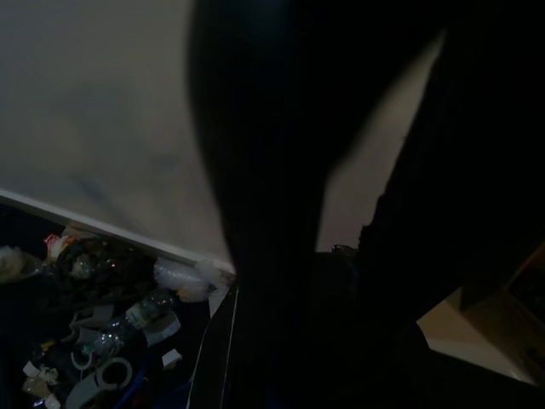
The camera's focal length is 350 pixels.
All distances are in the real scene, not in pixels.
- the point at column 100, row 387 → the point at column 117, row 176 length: 9.2 inches.
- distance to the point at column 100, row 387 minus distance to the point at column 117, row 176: 2.3 inches.
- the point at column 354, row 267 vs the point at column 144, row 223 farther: The point at column 144, row 223.
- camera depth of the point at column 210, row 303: 16.0 inches.
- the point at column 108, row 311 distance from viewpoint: 16.4 inches.
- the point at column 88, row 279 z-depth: 16.9 inches.
